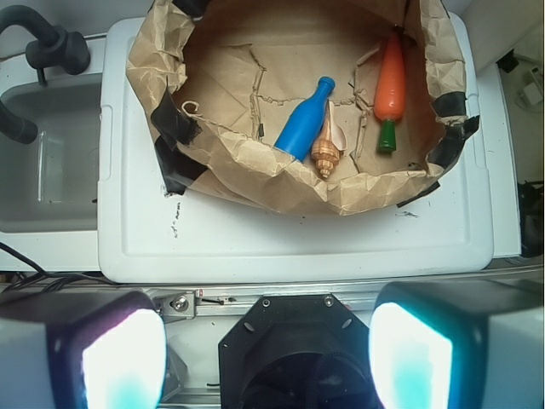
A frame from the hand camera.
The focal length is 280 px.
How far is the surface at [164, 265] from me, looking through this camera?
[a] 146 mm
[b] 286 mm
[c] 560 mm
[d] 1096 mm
b
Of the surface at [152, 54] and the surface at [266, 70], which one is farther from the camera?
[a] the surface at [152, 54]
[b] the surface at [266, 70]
b
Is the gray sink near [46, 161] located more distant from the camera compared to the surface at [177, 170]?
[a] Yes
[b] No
a
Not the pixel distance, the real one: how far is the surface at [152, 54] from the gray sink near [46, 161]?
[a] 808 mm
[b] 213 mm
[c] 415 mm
b
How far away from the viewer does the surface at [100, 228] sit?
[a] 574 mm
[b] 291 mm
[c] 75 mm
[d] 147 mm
b
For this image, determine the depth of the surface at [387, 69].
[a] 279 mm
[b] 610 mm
a
